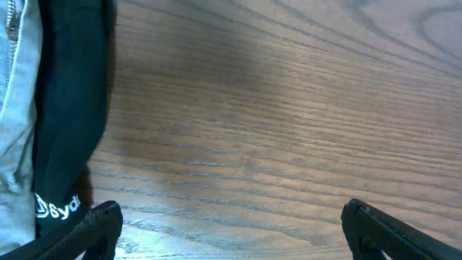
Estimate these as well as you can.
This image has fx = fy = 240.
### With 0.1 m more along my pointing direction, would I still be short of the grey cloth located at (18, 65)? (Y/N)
N

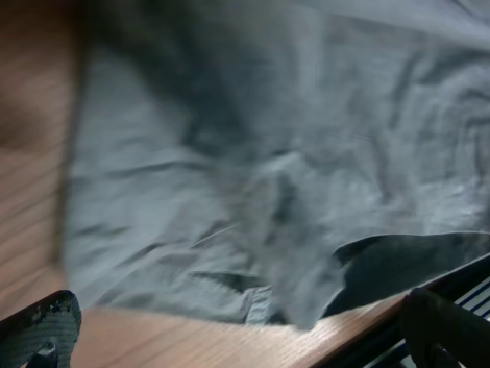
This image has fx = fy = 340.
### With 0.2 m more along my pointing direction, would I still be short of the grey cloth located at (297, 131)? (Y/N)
N

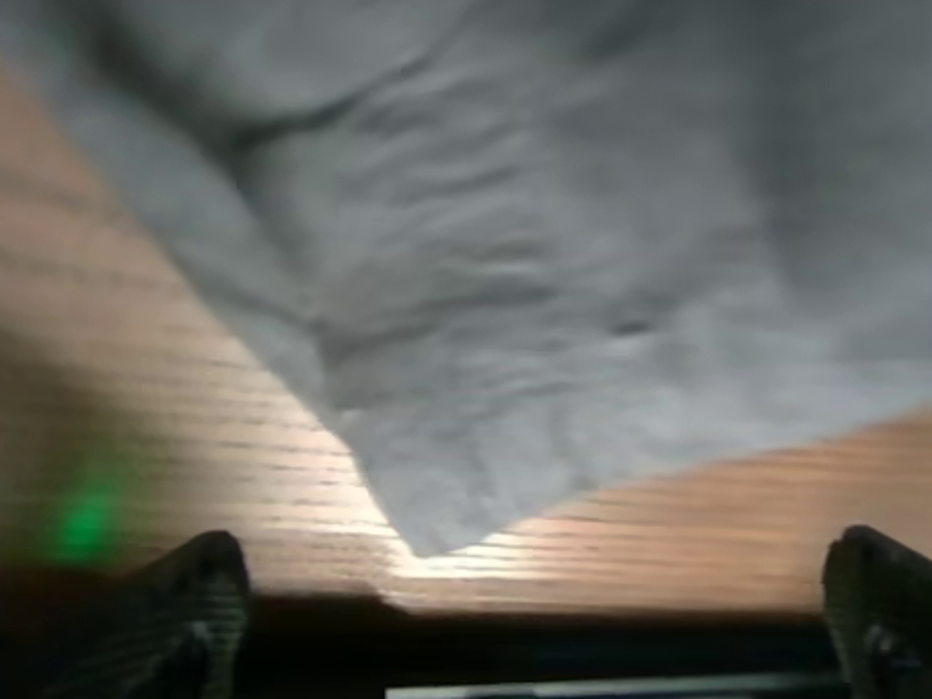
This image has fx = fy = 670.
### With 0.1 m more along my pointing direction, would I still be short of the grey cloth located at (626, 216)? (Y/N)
N

